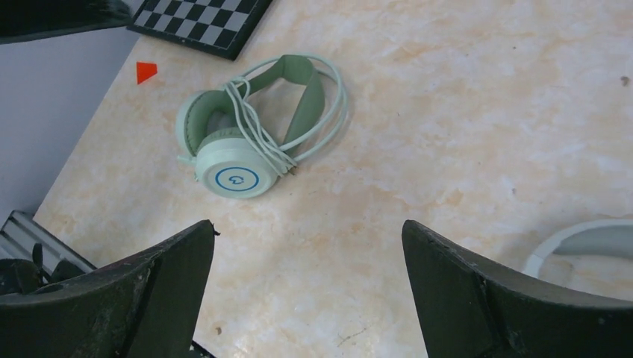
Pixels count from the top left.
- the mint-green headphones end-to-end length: 8.5 inches
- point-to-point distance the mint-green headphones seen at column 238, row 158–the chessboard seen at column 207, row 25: 13.3 inches
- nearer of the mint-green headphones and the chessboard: the mint-green headphones
